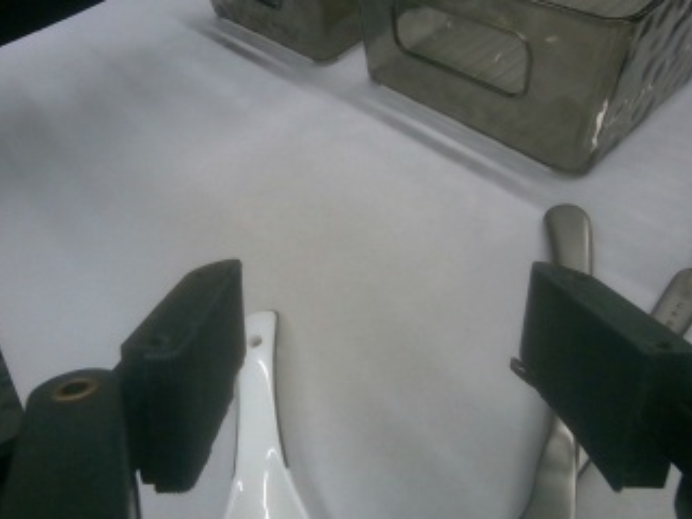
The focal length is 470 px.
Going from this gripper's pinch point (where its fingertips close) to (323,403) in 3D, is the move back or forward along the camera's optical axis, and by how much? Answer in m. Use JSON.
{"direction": "forward", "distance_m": 0.065}

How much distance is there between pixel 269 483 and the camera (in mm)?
163

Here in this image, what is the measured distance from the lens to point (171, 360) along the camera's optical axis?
0.065 m

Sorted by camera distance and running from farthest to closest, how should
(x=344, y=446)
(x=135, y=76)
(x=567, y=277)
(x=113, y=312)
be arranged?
(x=135, y=76)
(x=113, y=312)
(x=344, y=446)
(x=567, y=277)

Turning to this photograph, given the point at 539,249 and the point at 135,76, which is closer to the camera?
the point at 539,249

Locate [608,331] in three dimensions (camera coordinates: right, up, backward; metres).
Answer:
(0.042, -0.012, -0.076)

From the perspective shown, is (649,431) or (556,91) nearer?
(649,431)

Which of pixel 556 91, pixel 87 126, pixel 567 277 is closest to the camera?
pixel 567 277

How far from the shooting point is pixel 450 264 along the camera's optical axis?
0.678ft

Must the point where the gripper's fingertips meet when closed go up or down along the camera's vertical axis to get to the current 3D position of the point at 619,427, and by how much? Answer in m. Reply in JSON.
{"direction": "down", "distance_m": 0.020}

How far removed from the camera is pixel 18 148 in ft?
1.046

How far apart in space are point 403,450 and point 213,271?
0.106 meters

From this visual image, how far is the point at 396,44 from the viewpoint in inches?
10.15

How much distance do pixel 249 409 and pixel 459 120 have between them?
0.183 meters

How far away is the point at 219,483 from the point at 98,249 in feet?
0.479

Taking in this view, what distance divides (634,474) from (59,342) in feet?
0.743

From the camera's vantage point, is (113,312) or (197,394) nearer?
(197,394)

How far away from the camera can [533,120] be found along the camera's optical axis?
21.7 cm

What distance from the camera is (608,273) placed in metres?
0.192

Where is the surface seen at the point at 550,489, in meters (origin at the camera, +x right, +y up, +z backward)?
(0.063, -0.071, -0.146)

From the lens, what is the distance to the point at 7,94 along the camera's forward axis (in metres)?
0.367

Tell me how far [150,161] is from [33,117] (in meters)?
0.128

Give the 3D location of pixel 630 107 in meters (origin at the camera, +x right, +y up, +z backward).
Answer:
(0.129, 0.069, -0.212)

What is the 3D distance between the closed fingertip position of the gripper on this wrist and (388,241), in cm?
11.0

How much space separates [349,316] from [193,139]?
0.551 ft

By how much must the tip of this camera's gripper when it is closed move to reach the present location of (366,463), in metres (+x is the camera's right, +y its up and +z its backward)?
(-0.001, -0.064, -0.050)

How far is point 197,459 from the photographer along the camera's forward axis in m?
0.074
